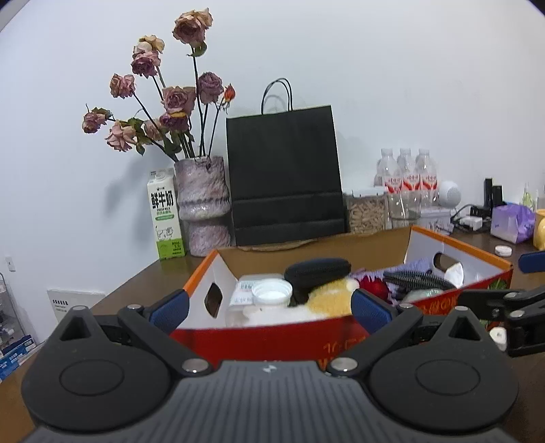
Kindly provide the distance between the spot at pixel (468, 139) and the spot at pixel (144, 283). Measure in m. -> 1.015 meters
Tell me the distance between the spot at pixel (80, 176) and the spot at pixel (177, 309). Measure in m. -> 0.913 meters
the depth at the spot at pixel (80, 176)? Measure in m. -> 0.728 meters
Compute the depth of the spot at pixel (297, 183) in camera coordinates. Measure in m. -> 0.578 meters
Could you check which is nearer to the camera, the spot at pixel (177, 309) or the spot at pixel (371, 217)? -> the spot at pixel (177, 309)
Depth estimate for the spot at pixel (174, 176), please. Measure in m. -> 0.628 meters
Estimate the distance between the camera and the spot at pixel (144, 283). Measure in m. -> 0.466 meters
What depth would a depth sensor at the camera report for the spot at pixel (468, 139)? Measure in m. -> 0.618 meters
